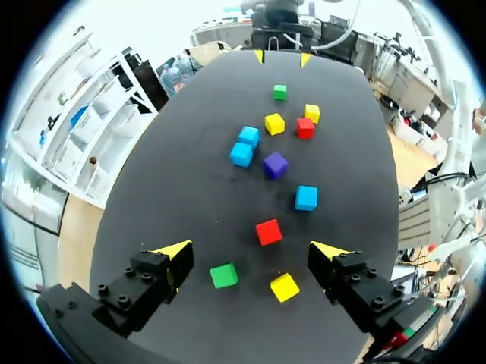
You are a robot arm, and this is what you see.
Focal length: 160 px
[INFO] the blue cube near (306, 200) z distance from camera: 22.9 cm
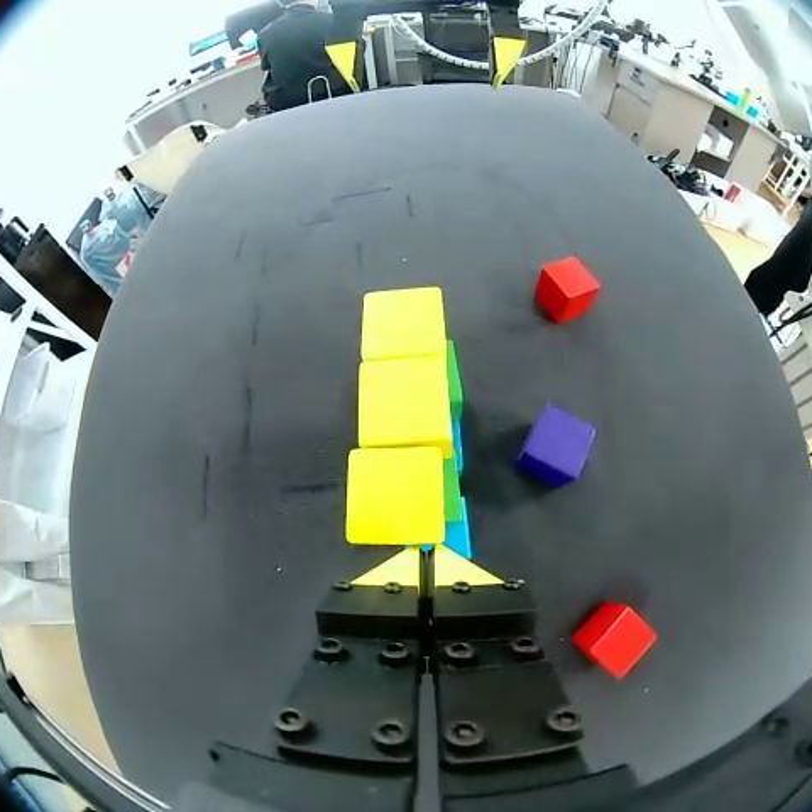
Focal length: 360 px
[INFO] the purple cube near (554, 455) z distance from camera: 16.8 cm
